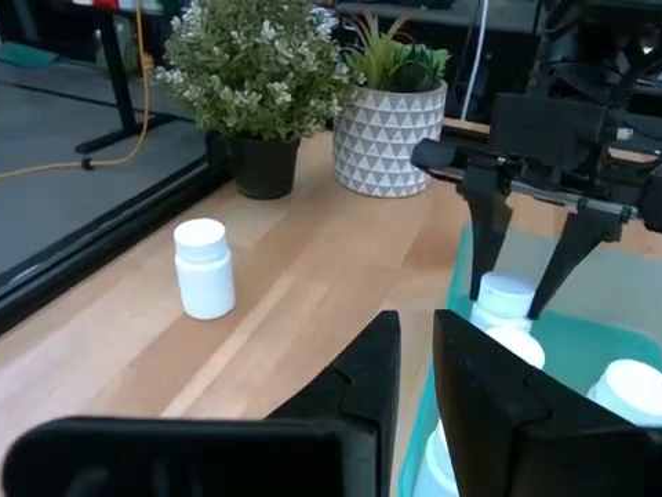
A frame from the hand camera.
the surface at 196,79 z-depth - 42.0 cm.
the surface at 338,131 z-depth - 53.4 cm.
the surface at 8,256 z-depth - 193.2 cm.
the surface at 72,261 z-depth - 38.5 cm.
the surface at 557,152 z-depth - 23.1 cm.
